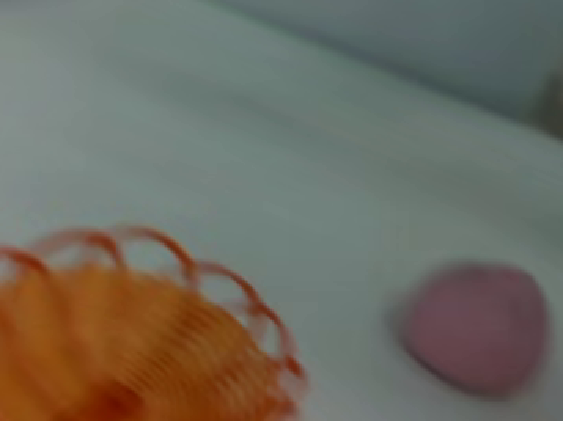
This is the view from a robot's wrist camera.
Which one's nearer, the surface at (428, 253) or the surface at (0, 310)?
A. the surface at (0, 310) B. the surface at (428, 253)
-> A
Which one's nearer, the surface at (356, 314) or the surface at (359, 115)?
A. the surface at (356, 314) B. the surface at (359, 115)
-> A
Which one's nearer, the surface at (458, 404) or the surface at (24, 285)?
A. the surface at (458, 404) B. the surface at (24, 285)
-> B
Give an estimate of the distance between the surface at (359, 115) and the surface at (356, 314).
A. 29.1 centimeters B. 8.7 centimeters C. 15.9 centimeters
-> A
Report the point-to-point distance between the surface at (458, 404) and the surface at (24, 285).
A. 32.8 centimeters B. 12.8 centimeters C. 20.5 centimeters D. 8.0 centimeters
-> C
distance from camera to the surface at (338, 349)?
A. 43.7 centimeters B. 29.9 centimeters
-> A
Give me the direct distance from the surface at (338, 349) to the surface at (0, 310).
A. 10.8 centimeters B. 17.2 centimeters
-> B
